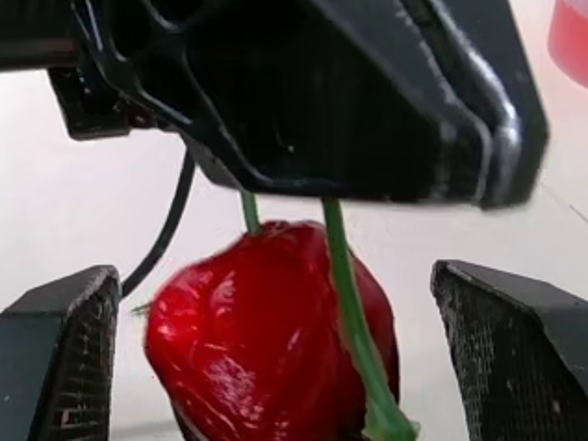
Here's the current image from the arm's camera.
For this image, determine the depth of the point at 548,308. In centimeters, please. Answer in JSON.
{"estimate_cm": 7.9}
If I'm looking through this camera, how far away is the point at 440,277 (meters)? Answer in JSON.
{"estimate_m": 0.106}
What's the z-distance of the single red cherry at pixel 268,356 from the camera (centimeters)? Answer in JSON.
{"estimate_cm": 7.9}
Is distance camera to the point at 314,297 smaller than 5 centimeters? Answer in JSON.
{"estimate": false}
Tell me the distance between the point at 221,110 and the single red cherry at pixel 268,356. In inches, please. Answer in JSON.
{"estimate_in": 1.1}
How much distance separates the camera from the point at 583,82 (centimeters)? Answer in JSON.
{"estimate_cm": 50.8}
